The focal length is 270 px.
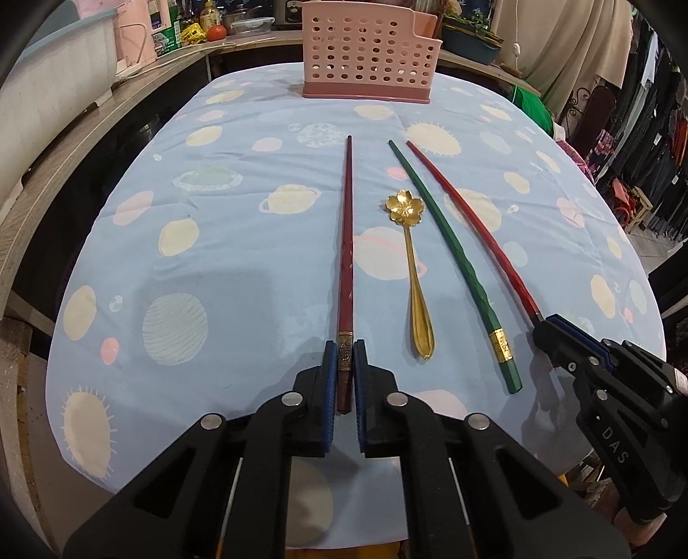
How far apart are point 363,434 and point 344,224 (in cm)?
13.4

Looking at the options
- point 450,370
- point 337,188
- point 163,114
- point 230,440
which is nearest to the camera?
point 230,440

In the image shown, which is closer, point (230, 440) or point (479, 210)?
point (230, 440)

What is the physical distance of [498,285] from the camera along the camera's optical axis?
15.9 centimetres

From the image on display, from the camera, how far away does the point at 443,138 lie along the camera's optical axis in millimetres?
253

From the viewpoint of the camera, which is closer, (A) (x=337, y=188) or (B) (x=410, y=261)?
(B) (x=410, y=261)

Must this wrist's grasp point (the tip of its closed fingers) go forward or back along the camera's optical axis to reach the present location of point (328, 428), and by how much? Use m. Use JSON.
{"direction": "back", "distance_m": 0.059}

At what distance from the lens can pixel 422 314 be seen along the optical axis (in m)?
0.143

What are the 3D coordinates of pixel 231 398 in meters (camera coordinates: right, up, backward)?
(-0.058, -0.060, -0.115)

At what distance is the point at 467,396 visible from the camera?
122mm

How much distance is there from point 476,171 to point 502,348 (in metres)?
0.179

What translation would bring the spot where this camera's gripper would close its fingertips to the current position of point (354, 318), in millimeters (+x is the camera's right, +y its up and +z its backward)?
(6, 13, -12)

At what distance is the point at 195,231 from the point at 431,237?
0.168m

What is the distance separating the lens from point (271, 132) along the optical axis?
23.9cm

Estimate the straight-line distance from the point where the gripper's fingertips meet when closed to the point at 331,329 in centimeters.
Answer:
1.3

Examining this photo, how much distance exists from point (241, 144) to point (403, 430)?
0.877 ft

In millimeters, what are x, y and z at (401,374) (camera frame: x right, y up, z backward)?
(29, -49, -128)

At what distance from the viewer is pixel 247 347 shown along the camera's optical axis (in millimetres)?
130

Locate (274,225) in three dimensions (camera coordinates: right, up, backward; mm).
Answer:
(-47, 36, -173)

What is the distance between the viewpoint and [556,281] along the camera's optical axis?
164 mm

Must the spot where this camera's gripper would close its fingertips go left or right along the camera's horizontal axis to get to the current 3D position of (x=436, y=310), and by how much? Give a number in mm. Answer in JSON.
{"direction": "right", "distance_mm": 54}

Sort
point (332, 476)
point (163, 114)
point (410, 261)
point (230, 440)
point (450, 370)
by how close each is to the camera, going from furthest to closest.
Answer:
point (163, 114), point (410, 261), point (450, 370), point (332, 476), point (230, 440)

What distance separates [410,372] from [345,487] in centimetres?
6.8

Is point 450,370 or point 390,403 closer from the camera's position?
point 390,403

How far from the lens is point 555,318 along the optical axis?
0.128 m

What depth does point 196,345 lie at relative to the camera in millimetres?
127

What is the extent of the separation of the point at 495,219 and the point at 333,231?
136mm
